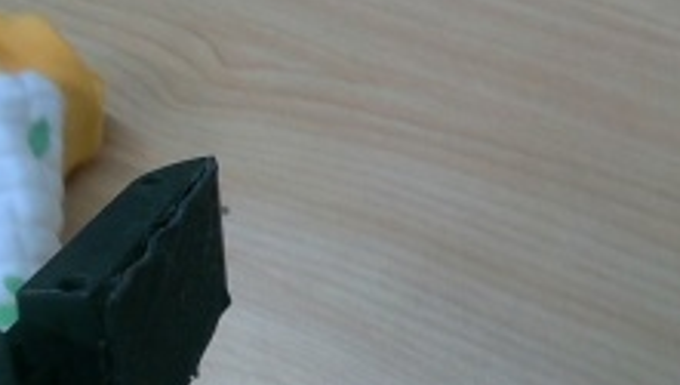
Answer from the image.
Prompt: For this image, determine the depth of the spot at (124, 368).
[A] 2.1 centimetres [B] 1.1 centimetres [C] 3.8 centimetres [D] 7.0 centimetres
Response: D

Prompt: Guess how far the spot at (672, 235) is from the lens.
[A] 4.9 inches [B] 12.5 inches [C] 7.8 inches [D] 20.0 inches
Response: C

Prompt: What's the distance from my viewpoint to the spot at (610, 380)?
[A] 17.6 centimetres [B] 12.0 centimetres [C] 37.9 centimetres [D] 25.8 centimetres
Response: A

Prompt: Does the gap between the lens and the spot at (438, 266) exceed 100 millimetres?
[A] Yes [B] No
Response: A

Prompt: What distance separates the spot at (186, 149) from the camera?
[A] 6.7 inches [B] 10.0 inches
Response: B

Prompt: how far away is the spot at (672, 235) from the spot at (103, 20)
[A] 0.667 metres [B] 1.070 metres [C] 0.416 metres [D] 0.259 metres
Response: D

